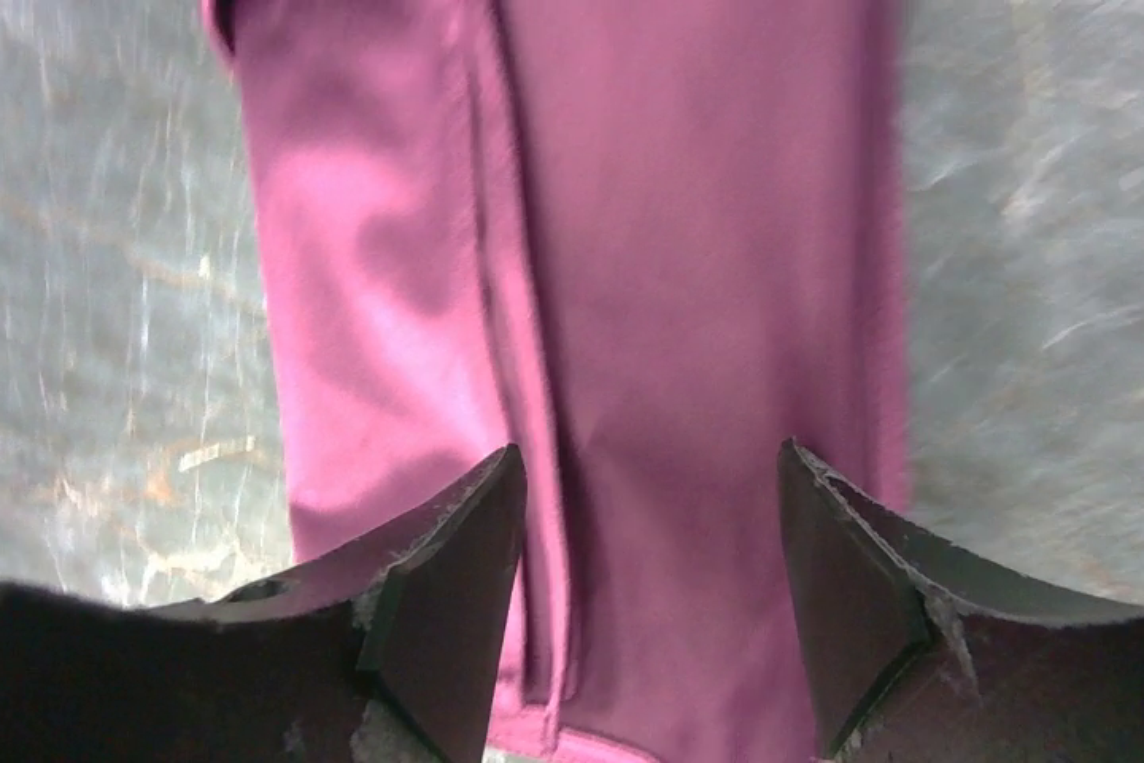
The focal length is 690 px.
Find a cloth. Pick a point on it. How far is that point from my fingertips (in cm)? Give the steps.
Where the fingertips would meet: pixel (650, 461), depth ≈ 15.0 cm
Cloth: pixel (574, 182), depth ≈ 17.3 cm
Forward = object depth - fingertip depth = 17.3 - 15.0 = 2.3 cm
Right of the fingertips ≈ -1.9 cm
Down from the fingertips ≈ -6.8 cm
Straight-line distance = sqrt(forward^2 + right^2 + down^2) = sqrt(2.3^2 + (-1.9)^2 + (-6.8)^2) = 7.4 cm
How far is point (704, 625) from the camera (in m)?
0.178
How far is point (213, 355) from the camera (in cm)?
21.3
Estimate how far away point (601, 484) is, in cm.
18.1
